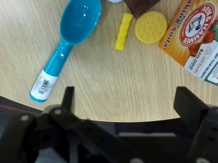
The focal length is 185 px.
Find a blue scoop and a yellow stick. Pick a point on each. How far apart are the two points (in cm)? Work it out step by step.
Blue scoop: pixel (80, 16), depth: about 25.3 cm
Yellow stick: pixel (123, 31), depth: about 26.9 cm
Offset in the image plane: about 6.4 cm
Depth offset = 26.9 - 25.3 = 1.6 cm
Straight-line distance = sqrt(offset in the image plane^2 + depth offset^2) = sqrt(6.4^2 + 1.6^2) = 6.6 cm
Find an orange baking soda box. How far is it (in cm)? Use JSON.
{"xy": [204, 37], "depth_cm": 18.9}
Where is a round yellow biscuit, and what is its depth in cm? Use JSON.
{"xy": [151, 27], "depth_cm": 27.2}
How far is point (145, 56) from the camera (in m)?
0.294
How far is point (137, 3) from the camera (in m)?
0.256
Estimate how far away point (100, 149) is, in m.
0.079
